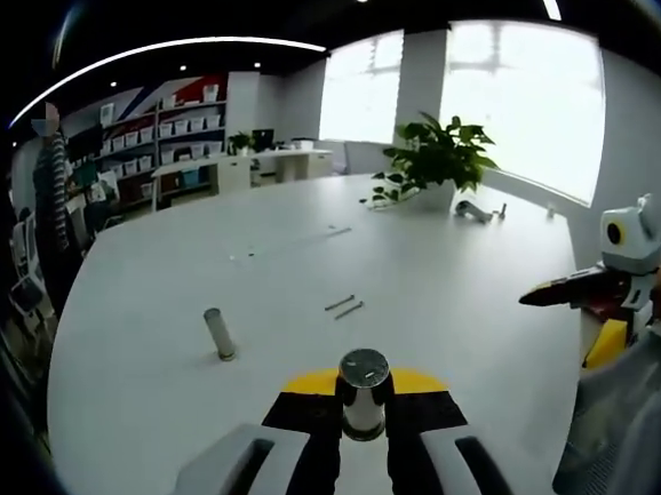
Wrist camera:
Please tell me the depth of the bare metal pin at pixel (350, 310) as seen from the camera. Report lengths in cm. Write numbers in words. Thirty-three centimetres.
Between the spot at pixel (269, 295) and the spot at pixel (193, 428), which is at greater depth? The spot at pixel (269, 295).
How much distance separates the camera from the spot at pixel (227, 322)? Report lengths in cm. Write numbers in words. Thirty centimetres.
